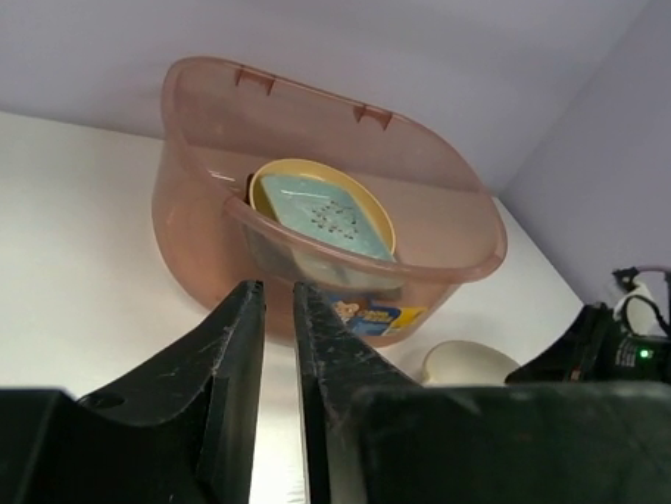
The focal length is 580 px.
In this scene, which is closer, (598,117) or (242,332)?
(242,332)

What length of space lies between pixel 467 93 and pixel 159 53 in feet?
1.609

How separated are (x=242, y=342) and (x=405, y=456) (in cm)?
8.2

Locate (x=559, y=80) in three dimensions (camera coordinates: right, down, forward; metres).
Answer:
(0.378, -0.291, 0.983)

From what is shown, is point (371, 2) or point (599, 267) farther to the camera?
point (599, 267)

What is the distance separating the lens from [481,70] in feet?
2.965

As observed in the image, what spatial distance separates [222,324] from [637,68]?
3.311 feet

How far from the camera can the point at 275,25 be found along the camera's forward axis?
28.43 inches

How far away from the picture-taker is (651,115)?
0.912 metres

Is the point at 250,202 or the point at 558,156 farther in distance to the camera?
the point at 558,156

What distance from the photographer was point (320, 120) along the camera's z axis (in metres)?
0.770

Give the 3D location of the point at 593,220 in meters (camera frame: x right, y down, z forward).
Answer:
(0.430, -0.054, 0.987)

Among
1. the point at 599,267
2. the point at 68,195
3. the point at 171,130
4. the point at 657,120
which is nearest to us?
the point at 171,130

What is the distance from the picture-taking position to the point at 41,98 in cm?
67.5

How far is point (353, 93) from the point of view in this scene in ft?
2.775

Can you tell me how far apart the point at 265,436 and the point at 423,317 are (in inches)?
8.79

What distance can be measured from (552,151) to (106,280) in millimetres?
823

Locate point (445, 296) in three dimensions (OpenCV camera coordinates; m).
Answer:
(0.114, 0.047, 0.617)

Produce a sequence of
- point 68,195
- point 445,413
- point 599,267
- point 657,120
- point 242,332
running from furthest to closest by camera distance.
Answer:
1. point 599,267
2. point 657,120
3. point 68,195
4. point 242,332
5. point 445,413

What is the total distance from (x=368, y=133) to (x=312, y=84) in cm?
10.7

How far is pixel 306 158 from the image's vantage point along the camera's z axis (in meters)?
0.804

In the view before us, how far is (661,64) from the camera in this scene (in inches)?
35.37

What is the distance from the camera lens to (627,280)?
24.60 inches
